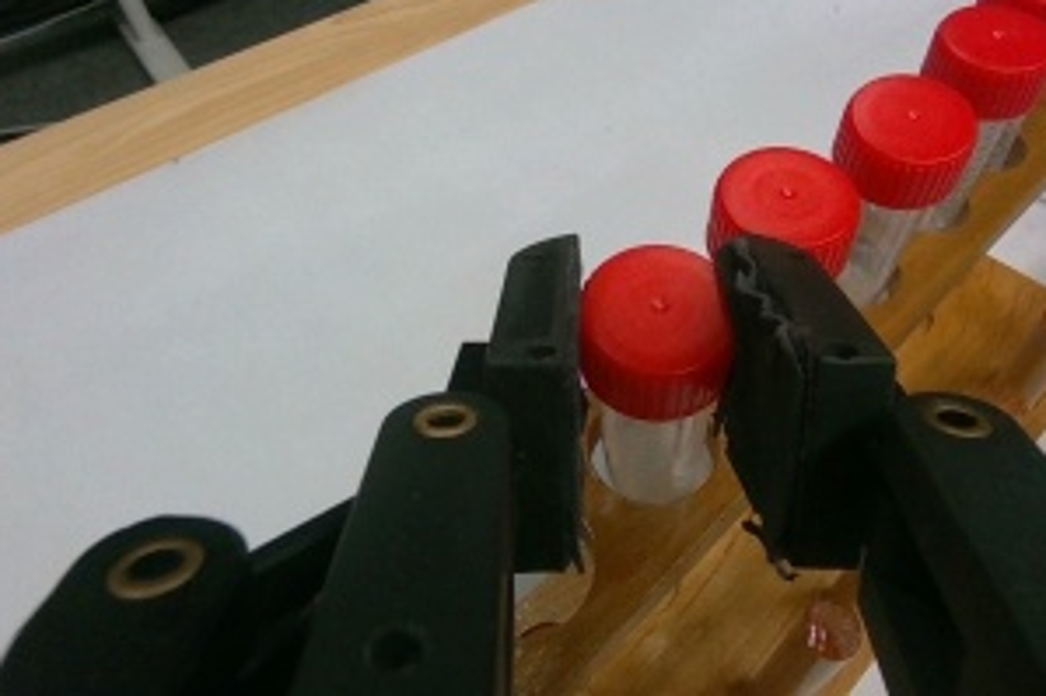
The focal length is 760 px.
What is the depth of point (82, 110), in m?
1.395
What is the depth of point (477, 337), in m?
0.258
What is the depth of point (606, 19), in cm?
39.2
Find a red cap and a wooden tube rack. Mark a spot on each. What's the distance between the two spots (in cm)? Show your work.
Red cap: pixel (652, 320), depth: about 8.8 cm
Wooden tube rack: pixel (683, 624), depth: about 18.0 cm
Difference across the image: about 7.9 cm
Depth difference = 18.0 - 8.8 = 9.2 cm
Total distance = sqrt(difference across the image^2 + depth difference^2) = sqrt(7.9^2 + 9.2^2) = 12.1 cm
